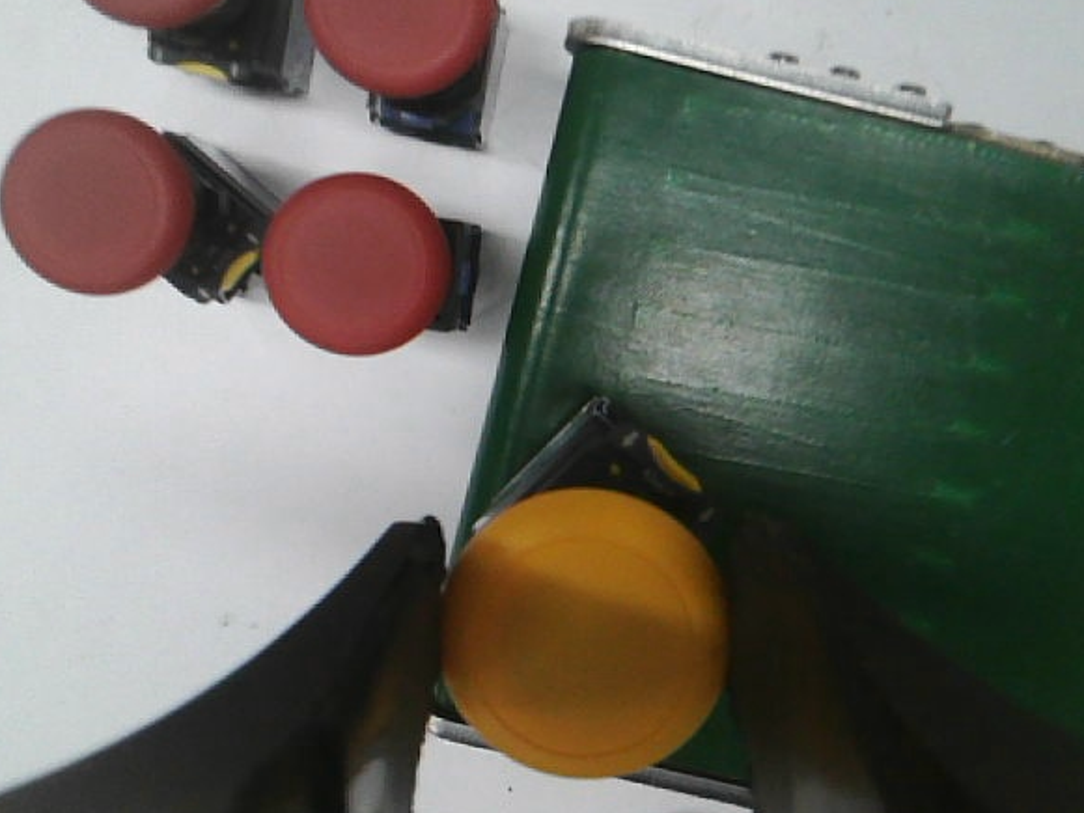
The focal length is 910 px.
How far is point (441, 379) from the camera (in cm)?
26.4
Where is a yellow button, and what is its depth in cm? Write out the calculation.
Location: (584, 633)
Edges: (584, 489), (584, 776)
Size in the image = 776 - 489 = 287 px
Physical size ~ 3.7 cm
Depth = focal length * physical size / size in the image = 910 * 3.7 / 287 = 11.7 cm
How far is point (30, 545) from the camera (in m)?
0.268
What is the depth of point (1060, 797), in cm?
6.3
